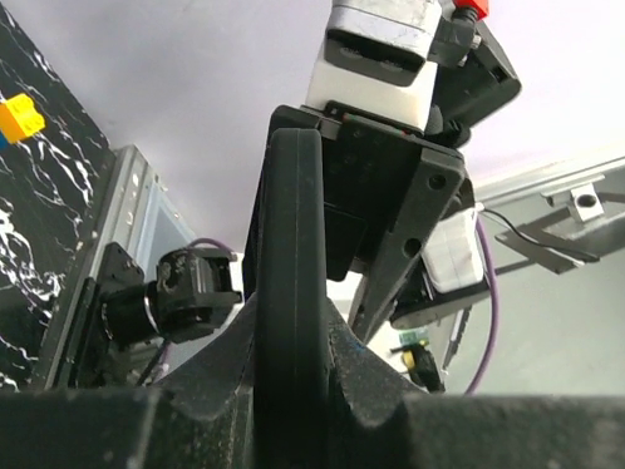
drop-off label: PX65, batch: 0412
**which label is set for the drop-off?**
PX65

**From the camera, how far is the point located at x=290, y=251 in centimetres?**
approx. 9.2 centimetres

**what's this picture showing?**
A wrist-camera view with a dark gripper up close, other robot arm hardware behind it, and a black marbled surface at the left.

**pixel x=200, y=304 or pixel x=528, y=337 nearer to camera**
pixel x=200, y=304

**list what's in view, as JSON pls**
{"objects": ["dark gripper parts", "black and white robot arm hardware", "black surface with white marbling", "yellow-orange block-like object", "purple cable", "metal rail", "pale wall"]}

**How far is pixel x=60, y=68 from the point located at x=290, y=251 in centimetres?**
approx. 61.9 centimetres

